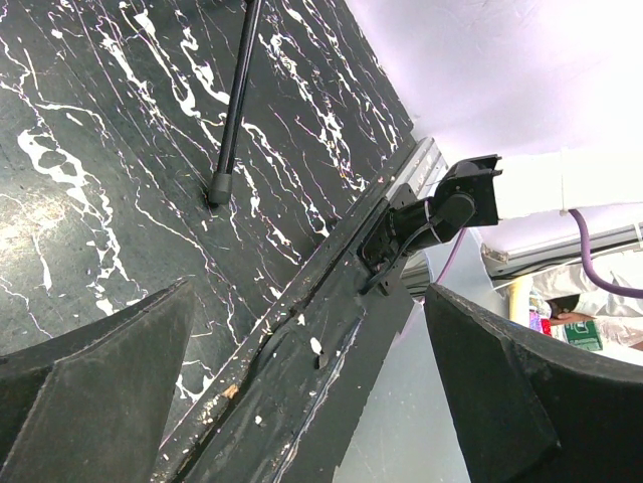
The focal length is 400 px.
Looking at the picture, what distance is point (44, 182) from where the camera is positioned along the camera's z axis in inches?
9.39

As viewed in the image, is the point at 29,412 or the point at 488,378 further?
the point at 488,378

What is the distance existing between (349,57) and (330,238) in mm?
320

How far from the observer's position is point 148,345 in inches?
4.26

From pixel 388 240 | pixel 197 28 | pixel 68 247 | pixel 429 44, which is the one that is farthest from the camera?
pixel 429 44

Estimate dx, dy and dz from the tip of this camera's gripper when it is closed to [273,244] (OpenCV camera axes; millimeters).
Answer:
(-36, -19, 218)

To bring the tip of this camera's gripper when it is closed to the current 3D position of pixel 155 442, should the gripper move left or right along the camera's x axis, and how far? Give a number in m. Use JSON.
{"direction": "left", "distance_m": 0.045}

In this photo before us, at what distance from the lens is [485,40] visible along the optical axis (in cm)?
60.9

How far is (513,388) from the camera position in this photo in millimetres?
85

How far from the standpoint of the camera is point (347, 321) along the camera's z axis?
415 mm

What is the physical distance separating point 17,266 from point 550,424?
0.837 ft

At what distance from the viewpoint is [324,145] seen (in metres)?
0.476

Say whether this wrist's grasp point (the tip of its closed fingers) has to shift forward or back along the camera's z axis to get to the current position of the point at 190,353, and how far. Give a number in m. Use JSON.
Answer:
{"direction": "forward", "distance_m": 0.128}

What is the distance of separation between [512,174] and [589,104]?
1.077 feet

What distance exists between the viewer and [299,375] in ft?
1.143

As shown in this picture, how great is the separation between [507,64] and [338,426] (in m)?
0.592

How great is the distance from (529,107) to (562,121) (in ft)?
0.181

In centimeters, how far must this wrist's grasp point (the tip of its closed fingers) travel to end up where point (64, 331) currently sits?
16.4

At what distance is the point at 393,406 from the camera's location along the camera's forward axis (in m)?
0.429

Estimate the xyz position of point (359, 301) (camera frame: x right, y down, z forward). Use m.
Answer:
(0.050, 0.063, 0.439)

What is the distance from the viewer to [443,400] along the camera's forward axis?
1.676ft

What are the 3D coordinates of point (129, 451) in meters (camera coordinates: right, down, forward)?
(-0.046, 0.052, 0.098)

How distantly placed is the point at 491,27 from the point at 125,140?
22.58 inches

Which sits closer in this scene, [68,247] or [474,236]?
[68,247]

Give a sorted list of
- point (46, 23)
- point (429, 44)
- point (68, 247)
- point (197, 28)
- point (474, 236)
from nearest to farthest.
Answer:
point (68, 247)
point (46, 23)
point (197, 28)
point (429, 44)
point (474, 236)

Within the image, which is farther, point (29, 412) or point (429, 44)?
point (429, 44)

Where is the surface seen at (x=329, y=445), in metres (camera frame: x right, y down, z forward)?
(0.013, 0.177, 0.345)
